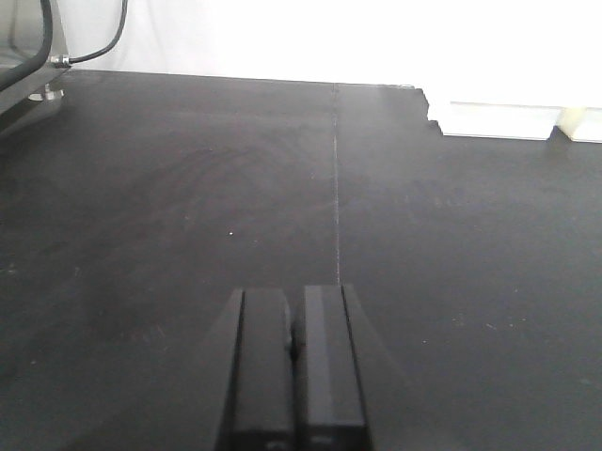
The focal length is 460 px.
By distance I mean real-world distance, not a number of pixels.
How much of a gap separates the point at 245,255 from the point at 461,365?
178 mm

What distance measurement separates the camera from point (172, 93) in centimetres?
70.2

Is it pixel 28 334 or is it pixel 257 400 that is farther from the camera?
pixel 28 334

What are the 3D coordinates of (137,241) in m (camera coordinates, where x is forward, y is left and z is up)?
(0.391, 0.129, -0.031)

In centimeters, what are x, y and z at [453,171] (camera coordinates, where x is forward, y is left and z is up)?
(51.2, -18.0, 3.7)

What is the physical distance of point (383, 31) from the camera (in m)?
0.74

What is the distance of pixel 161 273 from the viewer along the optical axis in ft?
1.18

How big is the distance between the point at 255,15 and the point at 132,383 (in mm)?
620

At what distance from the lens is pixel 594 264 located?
0.39 m

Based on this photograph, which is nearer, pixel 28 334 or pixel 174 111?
pixel 28 334

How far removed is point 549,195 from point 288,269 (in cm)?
29.3

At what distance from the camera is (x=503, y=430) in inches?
10.15

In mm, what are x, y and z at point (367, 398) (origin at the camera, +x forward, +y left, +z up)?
(74, -12, -31)

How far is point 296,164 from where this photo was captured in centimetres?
51.6

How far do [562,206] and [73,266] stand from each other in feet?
1.48

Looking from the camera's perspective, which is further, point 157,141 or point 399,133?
point 399,133

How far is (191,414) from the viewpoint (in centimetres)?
6.9

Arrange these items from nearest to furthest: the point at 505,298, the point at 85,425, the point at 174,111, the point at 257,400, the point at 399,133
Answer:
the point at 257,400
the point at 85,425
the point at 505,298
the point at 399,133
the point at 174,111

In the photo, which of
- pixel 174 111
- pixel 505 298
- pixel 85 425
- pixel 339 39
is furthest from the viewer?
pixel 339 39

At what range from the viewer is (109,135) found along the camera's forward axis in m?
0.57

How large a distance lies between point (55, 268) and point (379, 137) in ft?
1.29

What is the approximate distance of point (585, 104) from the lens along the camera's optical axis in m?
0.54

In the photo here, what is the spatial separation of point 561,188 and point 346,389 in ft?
1.63
